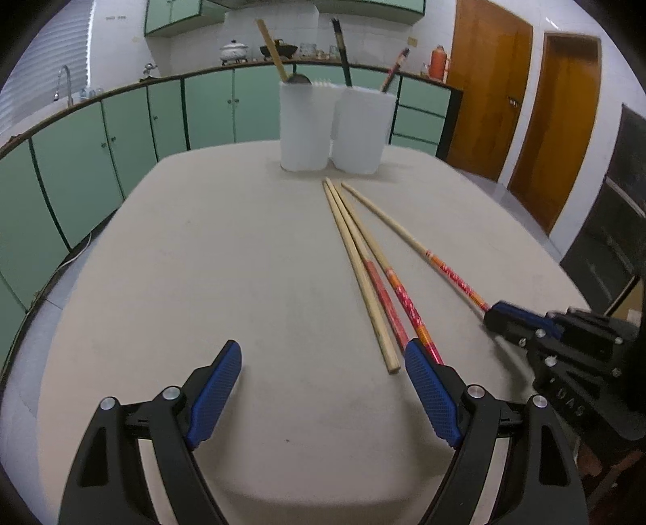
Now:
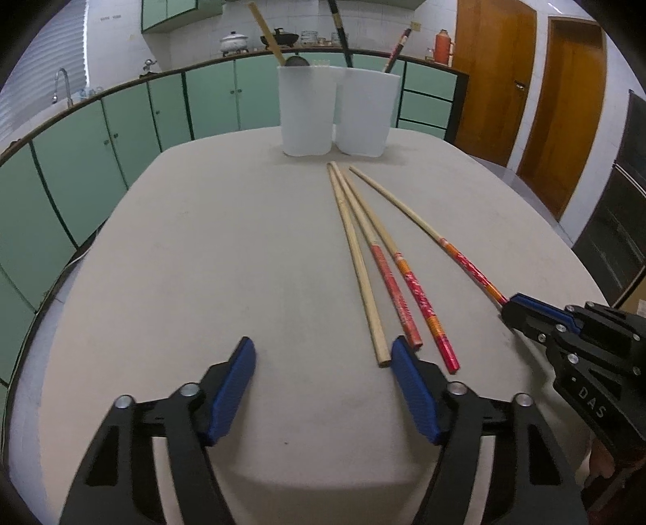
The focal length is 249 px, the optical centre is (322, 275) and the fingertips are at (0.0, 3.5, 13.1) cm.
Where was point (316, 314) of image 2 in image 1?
[316, 322]
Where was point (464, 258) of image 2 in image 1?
[448, 269]
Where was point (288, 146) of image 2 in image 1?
[285, 160]
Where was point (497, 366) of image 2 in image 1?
[480, 373]
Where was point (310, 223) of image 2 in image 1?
[308, 237]
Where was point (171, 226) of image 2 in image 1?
[174, 234]
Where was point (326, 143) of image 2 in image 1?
[323, 159]
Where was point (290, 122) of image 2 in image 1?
[289, 137]
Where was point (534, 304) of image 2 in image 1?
[515, 311]
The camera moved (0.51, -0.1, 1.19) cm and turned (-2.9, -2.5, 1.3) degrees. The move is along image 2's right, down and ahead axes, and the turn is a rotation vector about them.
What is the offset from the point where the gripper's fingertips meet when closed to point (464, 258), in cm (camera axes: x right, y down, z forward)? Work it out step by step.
In image 1: (448, 269)
Lens distortion: too large to triangulate
Depth by eye ≈ 16.8 cm
Right of the camera ≈ 10.8 cm
Down from the camera ≈ -1.3 cm
Offset = (right, down, depth) − fingertips = (10.8, -1.3, 16.8) − (0.0, 3.5, 13.1) = (10.8, -4.8, 3.7) cm
If I closed now, would that point be between the fingertips? no
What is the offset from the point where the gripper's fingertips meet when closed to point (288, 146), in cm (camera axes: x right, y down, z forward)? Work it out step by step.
In image 1: (285, 160)
Lens distortion: too large to triangulate
Depth by eye ≈ 28.8 cm
Right of the camera ≈ -4.5 cm
Down from the camera ≈ -16.6 cm
Offset = (right, down, depth) − fingertips = (-4.5, -16.6, 28.8) − (0.0, 3.5, 13.1) = (-4.5, -20.1, 15.7) cm
If I closed now, would that point be between the fingertips? no
